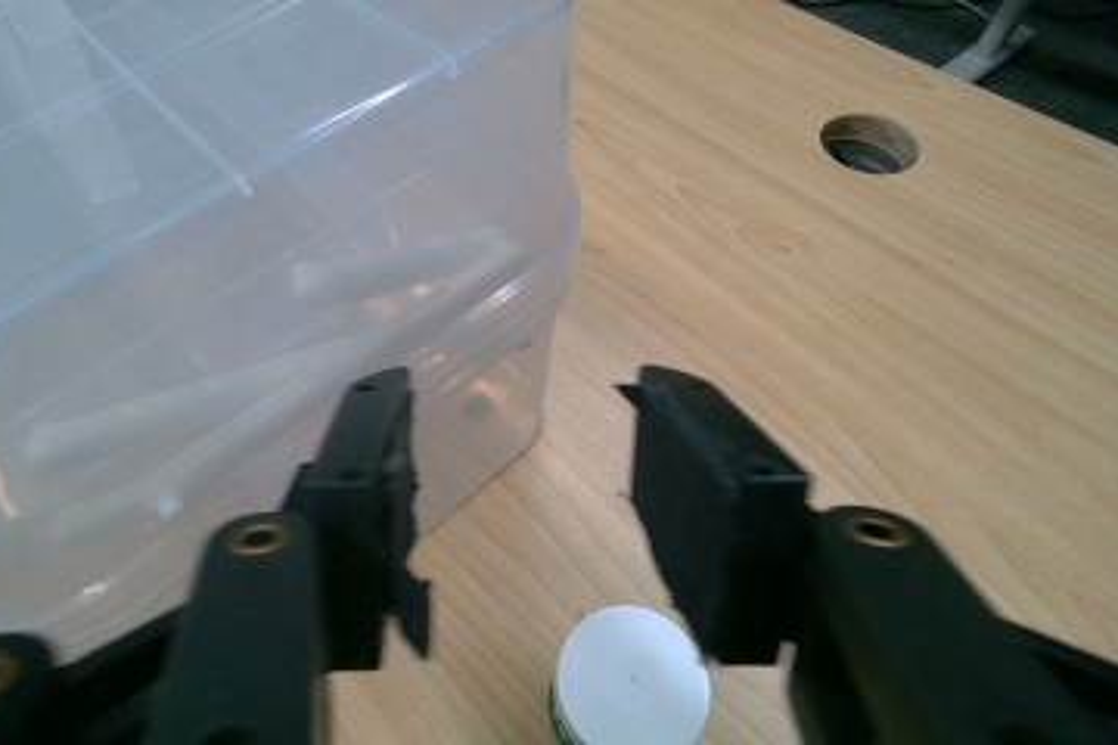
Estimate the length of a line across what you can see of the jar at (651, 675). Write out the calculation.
Actual span ≈ 3.9 cm
Edge pixels: (557, 675), (709, 675)
Apparent span = 709 − 557 = 152 px
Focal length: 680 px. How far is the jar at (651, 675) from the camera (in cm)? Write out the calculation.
Distance = focal length × actual span / apparent span = 680 × 3.9 / 152 = 17.4 cm
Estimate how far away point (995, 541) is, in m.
0.244
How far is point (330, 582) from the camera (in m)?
0.077
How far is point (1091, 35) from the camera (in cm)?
141.5
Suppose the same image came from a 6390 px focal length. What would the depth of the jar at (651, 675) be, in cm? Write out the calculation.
Distance = focal length × actual span / apparent span = 6390 × 3.9 / 152 = 164.0 cm
